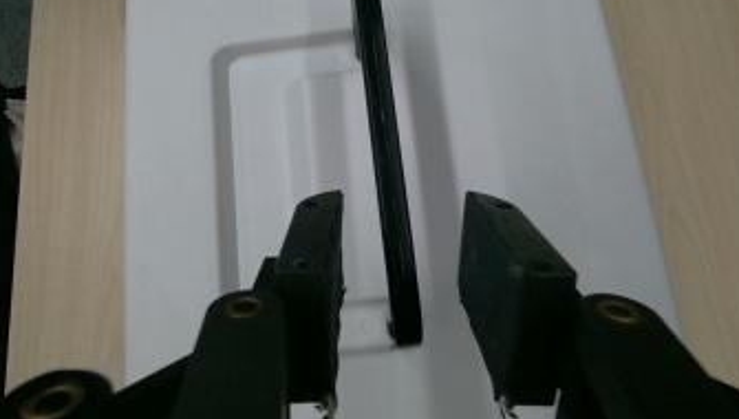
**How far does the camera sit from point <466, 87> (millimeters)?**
164 millimeters.

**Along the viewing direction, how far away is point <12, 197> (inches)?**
14.6 inches.

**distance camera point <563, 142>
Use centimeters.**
16.0 centimeters.

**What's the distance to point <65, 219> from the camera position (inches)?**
12.2 inches.

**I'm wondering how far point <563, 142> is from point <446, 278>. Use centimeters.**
6.0 centimeters.

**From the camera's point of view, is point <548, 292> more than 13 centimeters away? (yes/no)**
No.

